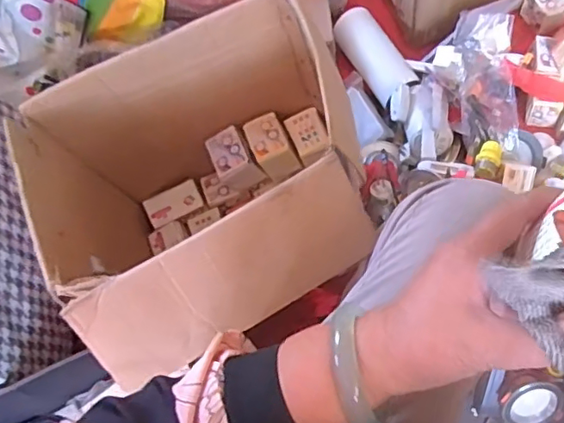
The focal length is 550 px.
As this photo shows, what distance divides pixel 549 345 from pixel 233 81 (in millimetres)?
585

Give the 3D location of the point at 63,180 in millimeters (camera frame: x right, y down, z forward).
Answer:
(-253, -31, 744)

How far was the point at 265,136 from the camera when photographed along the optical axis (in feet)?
2.683

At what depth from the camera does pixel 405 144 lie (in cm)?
91.9

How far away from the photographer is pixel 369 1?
3.790 ft

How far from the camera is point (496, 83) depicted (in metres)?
0.869

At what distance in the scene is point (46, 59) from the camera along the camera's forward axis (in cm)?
101.1

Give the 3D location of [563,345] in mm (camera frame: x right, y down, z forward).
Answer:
(129, 61, 227)

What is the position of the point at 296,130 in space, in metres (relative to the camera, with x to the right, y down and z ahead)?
(0.031, -0.113, 0.830)

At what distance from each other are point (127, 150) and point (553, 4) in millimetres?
764

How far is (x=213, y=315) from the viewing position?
567 mm

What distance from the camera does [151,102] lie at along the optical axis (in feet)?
2.332

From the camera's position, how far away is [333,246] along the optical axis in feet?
1.886

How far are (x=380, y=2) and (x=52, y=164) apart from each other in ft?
2.363

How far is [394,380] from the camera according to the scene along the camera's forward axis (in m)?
0.274

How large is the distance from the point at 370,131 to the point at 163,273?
49.1 centimetres

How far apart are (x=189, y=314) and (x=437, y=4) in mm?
680
